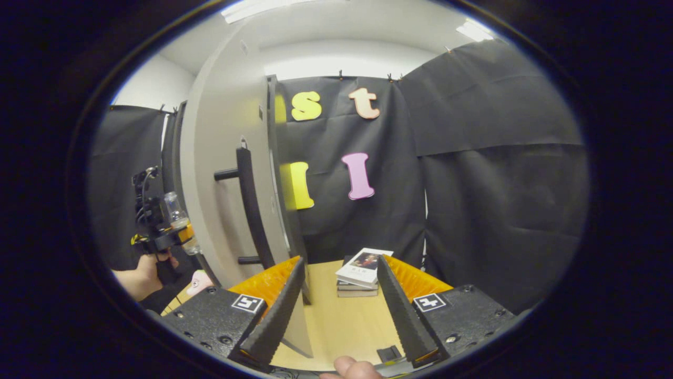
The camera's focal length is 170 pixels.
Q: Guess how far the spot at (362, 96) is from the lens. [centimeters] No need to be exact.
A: 101 centimeters
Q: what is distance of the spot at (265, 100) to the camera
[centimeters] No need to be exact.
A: 39 centimeters
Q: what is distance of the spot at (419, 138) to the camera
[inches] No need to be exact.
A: 39 inches
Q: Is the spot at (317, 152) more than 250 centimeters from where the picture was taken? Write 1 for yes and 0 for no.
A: 0
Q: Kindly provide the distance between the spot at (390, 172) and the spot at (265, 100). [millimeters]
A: 858 millimeters
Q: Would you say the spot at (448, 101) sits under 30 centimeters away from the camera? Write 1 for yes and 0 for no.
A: 0
